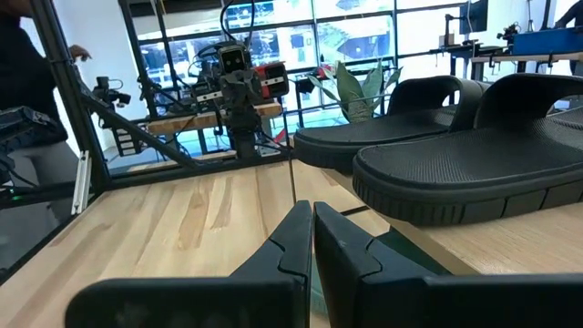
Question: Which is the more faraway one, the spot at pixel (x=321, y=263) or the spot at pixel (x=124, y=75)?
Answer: The spot at pixel (x=124, y=75).

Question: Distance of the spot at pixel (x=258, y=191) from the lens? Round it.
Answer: 61 cm.

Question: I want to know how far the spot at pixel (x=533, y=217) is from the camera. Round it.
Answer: 17 cm.

